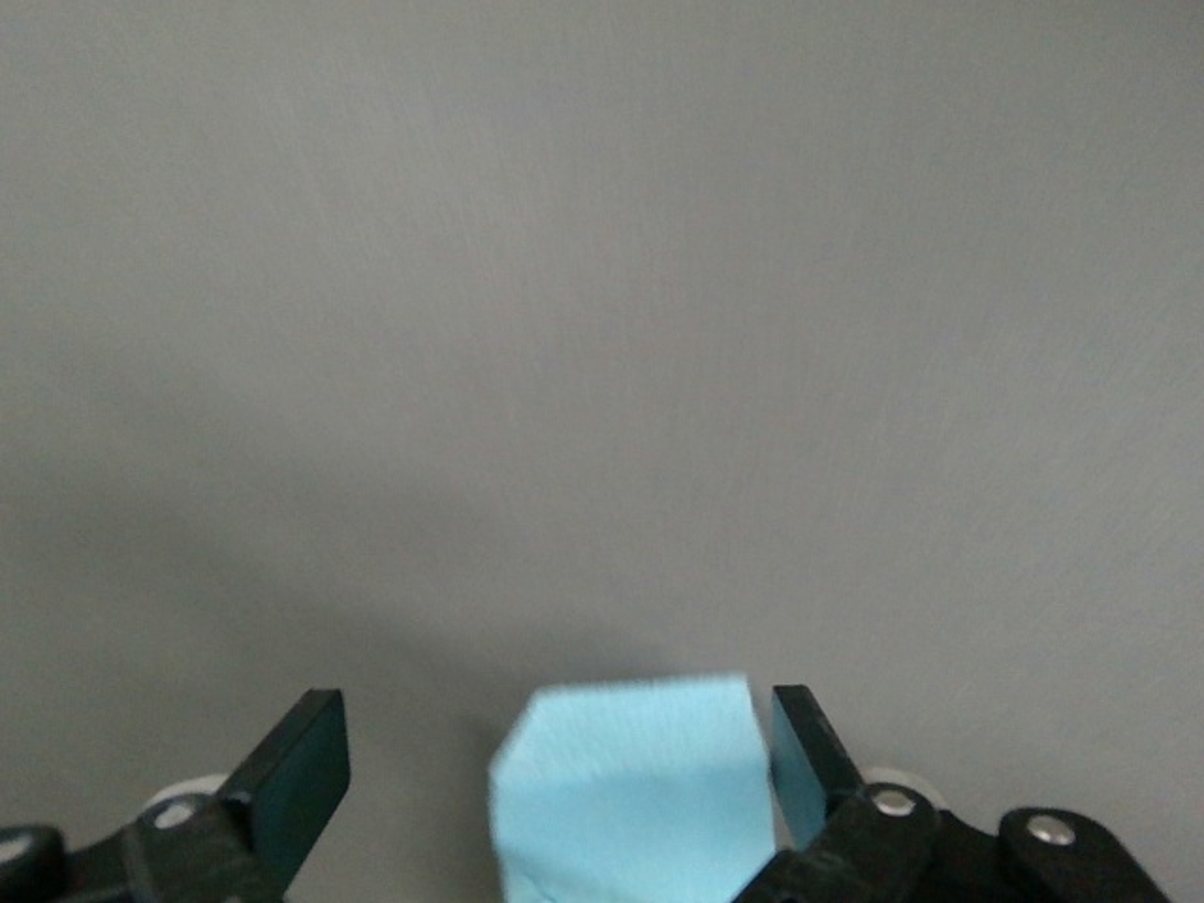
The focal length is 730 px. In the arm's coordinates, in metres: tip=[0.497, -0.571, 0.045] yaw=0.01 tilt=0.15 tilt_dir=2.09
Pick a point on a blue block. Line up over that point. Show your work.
Blue block: pixel (629, 789)
Where the gripper would land: (578, 695)
Error right in the image ≈ 0.013 m
Error up in the image ≈ -0.020 m
Image right, in the arm's axes = (cos(yaw), sin(yaw)) = (cos(0.01), sin(0.01)) = (1.000, 0.010)
Image up, in the arm's axes = (-sin(yaw), cos(yaw)) = (-0.010, 1.000)
Move = error right × image right + error up × image up = 0.013 × (1.000, 0.010) + (-0.020) × (-0.010, 1.000) = (0.013, -0.020) m
New position = tip + move = (0.497, -0.571) + (0.013, -0.020) = (0.510, -0.591) m
Distance to move = √(0.013² + (-0.020)²) = 0.024 m
Already lined up (within 0.02 m)? 0.024 ≥ 0.02, so no
